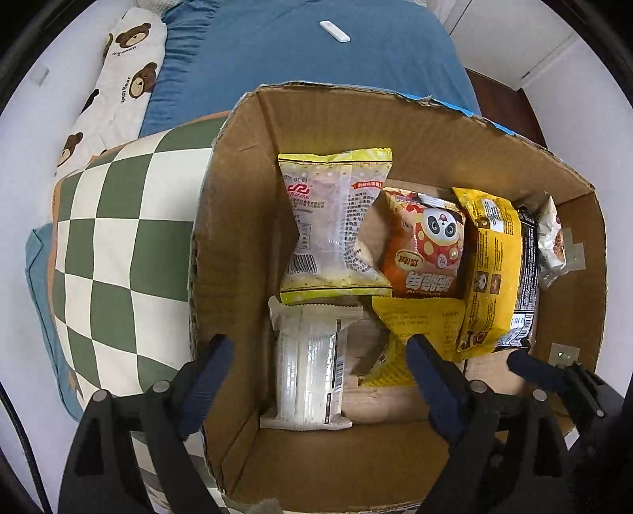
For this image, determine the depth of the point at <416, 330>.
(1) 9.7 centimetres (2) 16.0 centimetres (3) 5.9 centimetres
2

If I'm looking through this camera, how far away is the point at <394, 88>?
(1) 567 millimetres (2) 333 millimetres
1

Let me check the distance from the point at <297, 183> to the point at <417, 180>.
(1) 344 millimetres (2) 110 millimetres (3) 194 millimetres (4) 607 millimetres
2

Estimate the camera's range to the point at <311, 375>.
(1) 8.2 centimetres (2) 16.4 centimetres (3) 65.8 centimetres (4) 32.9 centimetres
2

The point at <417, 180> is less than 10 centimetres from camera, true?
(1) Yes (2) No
2

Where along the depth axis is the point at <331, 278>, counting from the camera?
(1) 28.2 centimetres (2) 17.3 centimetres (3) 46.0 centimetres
2

